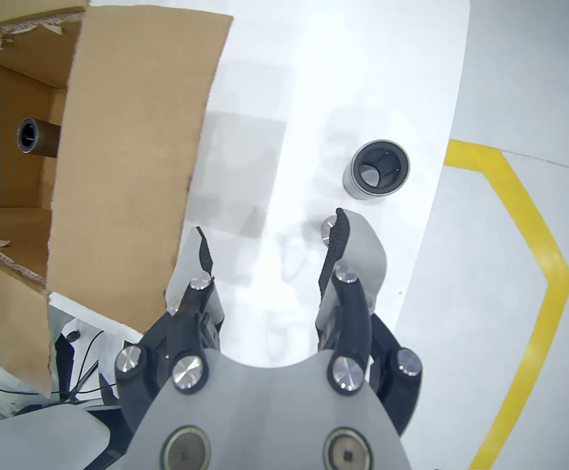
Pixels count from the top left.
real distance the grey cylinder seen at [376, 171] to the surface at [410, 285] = 0.740 m
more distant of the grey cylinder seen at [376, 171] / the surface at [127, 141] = The grey cylinder seen at [376, 171]
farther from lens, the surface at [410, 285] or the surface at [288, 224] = The surface at [410, 285]
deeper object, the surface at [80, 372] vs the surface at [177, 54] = The surface at [80, 372]
